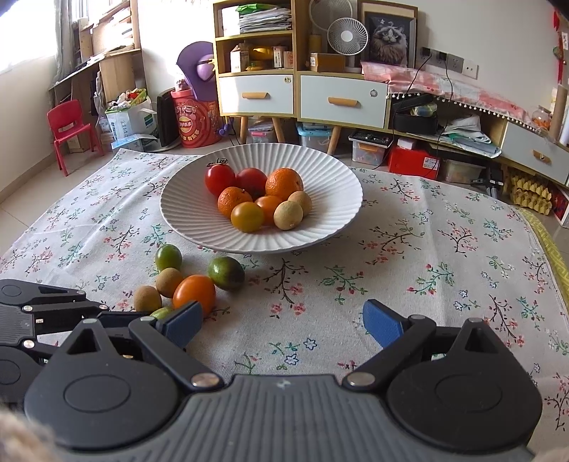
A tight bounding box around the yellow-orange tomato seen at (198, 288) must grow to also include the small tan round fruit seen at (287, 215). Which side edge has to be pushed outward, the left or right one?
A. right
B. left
A
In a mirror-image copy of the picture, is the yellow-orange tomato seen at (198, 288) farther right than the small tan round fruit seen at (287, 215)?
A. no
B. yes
B
